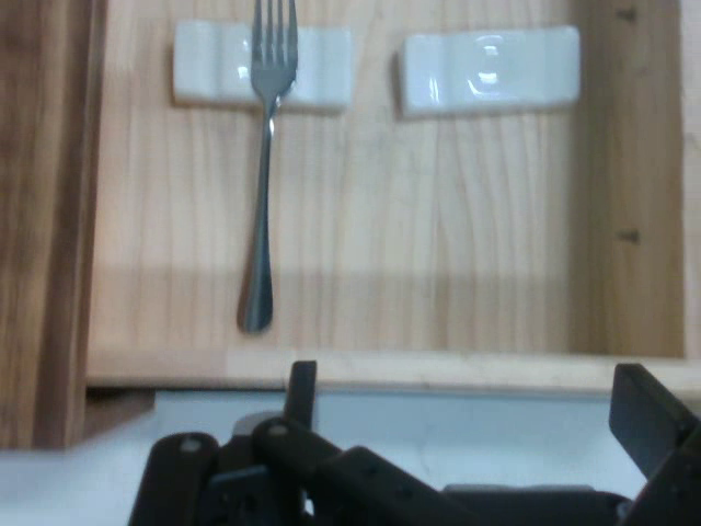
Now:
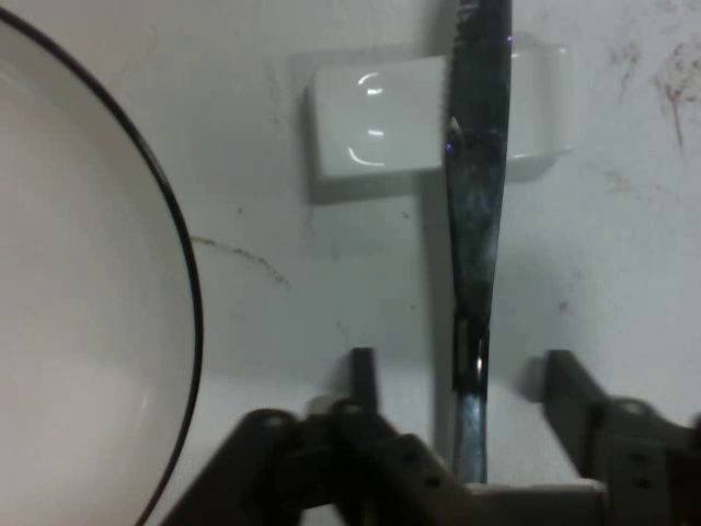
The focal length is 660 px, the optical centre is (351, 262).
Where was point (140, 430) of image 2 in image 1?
out of view
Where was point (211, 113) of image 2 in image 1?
out of view
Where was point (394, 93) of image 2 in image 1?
out of view
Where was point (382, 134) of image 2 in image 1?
out of view
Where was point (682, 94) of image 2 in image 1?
out of view
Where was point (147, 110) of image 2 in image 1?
out of view
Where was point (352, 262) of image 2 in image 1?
out of view
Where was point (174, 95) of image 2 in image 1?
out of view
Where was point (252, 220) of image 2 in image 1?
out of view
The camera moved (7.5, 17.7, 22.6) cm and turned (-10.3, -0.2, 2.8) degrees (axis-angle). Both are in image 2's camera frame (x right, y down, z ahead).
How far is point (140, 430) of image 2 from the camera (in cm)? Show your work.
Same point in image 1: out of view, so can't triangulate
Depth ≈ 19.4 cm
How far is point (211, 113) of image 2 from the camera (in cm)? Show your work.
Same point in image 1: out of view, so can't triangulate
Depth ≈ 19.4 cm
